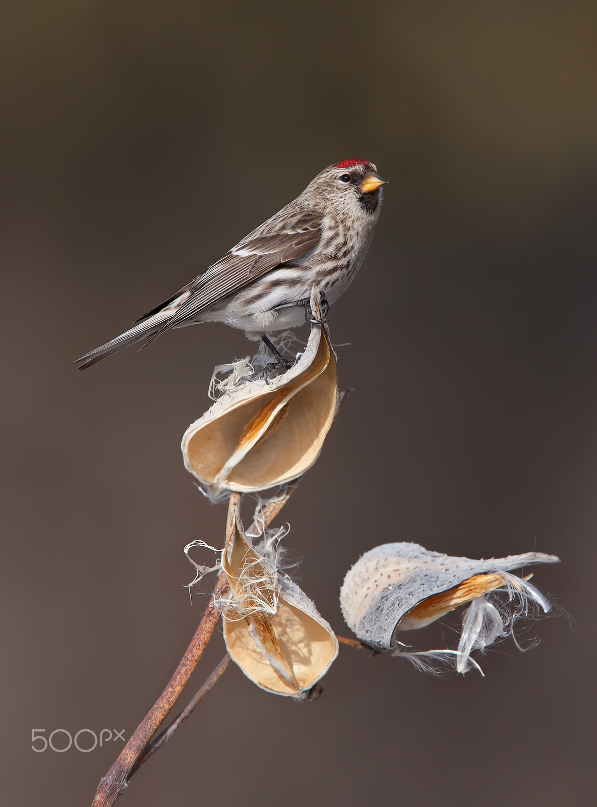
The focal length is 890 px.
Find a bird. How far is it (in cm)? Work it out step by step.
Location: (275, 264)
Edge pixels: (79, 368), (384, 184)
Size in the image = sqrt((384 - 79)**2 + (368 - 184)**2) = 356 px
Real size ~ 14.4 cm
Depth = focal length * real size / size in the image = 890 * 14.4 / 356 = 36.0 cm
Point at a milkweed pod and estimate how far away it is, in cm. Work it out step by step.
Location: (422, 587)
Edge pixels: (341, 602), (557, 560)
Size in the image = sqrt((557 - 341)**2 + (602 - 560)**2) = 220 px
Real size ~ 6.9 cm
Depth = focal length * real size / size in the image = 890 * 6.9 / 220 = 27.9 cm
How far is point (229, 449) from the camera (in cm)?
27.2
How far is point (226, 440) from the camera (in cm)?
27.2
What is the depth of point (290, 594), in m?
0.266
